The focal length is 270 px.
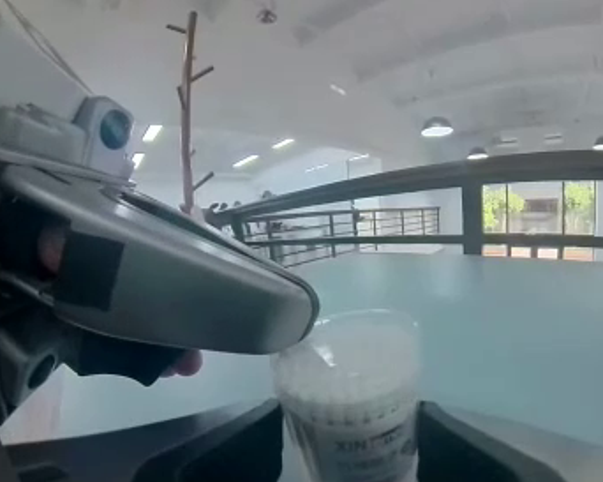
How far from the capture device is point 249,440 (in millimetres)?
68

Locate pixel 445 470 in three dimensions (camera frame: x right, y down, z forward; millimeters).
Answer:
(41, 70, 56)

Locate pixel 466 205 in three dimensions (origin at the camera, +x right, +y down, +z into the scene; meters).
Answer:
(0.472, -0.114, 0.683)

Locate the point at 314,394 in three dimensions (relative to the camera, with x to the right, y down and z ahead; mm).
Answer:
(3, 46, 73)

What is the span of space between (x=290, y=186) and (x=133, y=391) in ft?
17.958

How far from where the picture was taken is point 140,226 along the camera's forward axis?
0.210 ft

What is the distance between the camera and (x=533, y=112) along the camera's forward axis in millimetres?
3773

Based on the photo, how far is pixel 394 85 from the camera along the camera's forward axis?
14.241 feet

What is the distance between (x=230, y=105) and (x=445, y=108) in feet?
12.948

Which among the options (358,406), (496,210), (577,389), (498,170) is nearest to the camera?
(358,406)

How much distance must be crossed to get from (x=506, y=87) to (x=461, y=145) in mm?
1775

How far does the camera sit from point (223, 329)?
0.072 meters

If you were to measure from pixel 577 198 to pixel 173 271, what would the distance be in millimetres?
6898

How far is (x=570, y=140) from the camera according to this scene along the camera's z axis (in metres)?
3.581

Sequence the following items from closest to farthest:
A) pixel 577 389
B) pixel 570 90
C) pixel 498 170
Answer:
1. pixel 577 389
2. pixel 498 170
3. pixel 570 90

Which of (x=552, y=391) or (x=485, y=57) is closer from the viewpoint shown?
(x=552, y=391)

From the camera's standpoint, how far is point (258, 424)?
0.072 m

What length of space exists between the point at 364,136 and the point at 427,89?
1479 millimetres

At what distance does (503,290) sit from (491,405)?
0.951 feet

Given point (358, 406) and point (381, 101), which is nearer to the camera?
point (358, 406)

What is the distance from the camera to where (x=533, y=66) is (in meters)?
2.925

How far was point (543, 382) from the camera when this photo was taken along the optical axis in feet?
0.438

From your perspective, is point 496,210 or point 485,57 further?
point 496,210
